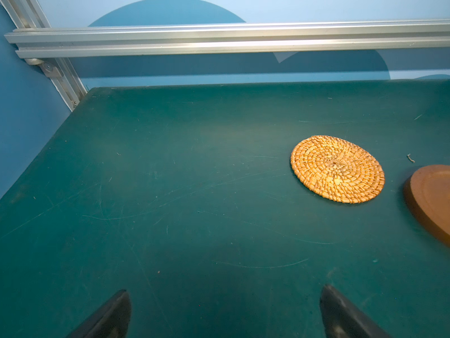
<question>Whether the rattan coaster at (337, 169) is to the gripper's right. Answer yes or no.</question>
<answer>Yes</answer>
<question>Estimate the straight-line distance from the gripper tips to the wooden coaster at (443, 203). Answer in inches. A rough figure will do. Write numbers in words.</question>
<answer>Ten inches</answer>
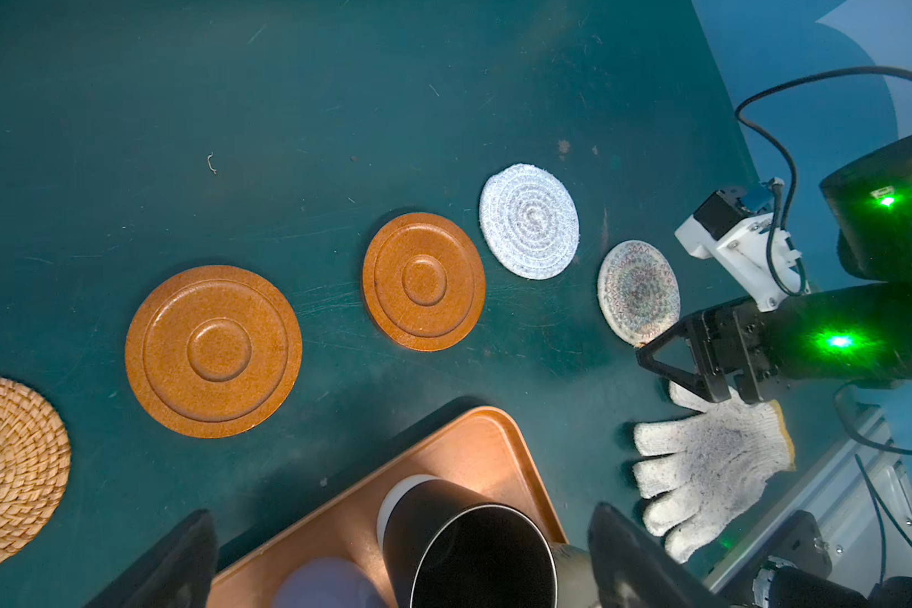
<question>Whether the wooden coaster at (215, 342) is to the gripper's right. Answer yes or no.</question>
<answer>No</answer>
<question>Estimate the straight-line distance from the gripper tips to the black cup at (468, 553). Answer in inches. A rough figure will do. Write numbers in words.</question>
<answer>Nine inches</answer>
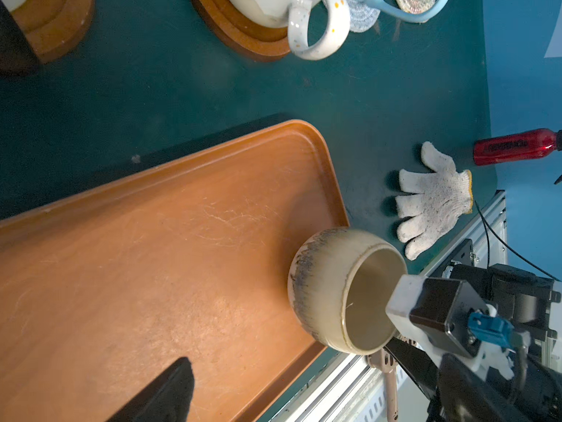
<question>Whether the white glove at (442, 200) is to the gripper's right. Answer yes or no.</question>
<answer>Yes</answer>
